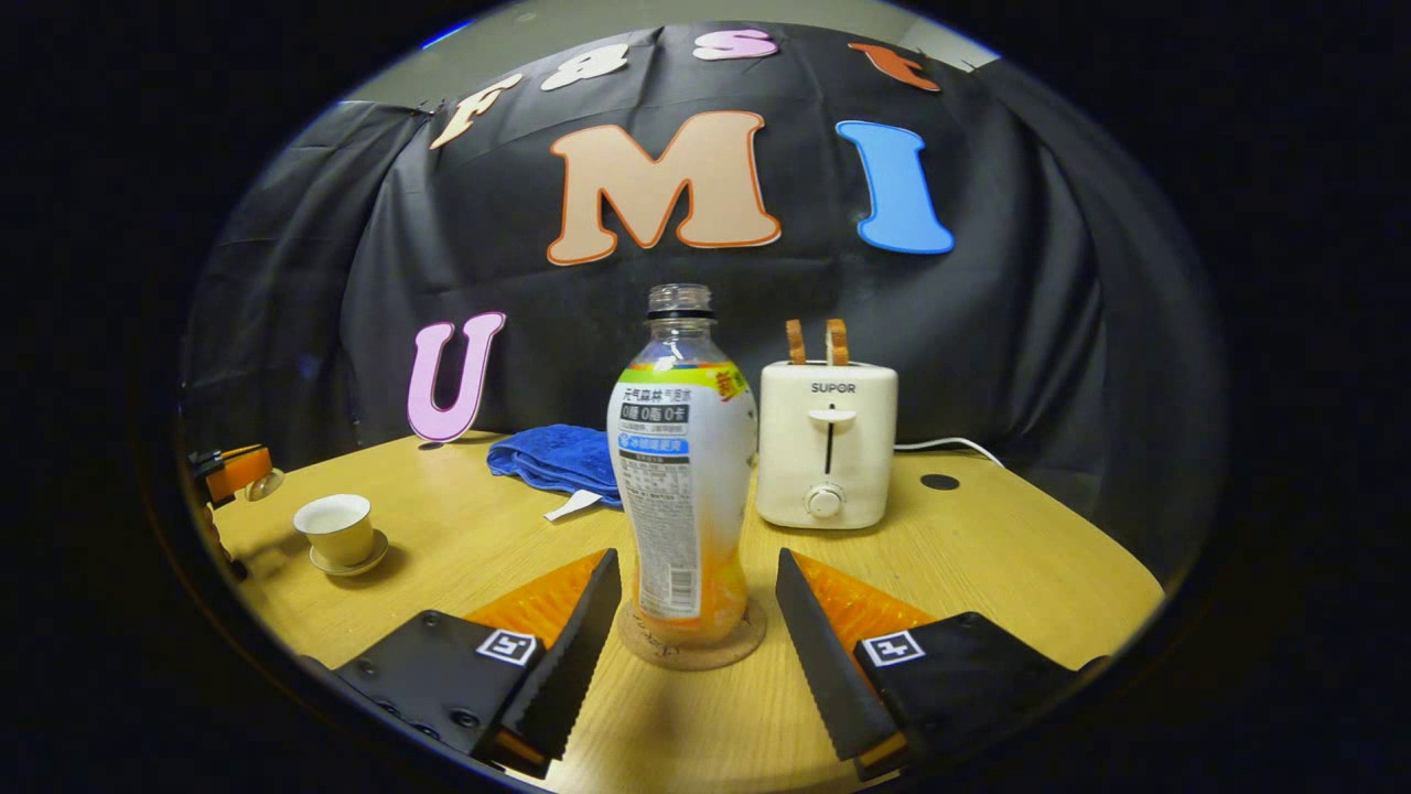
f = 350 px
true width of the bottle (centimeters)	5.4
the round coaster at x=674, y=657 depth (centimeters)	15.2
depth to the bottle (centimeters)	12.2
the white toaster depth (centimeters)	27.2
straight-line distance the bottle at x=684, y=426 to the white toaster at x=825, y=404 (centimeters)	18.3
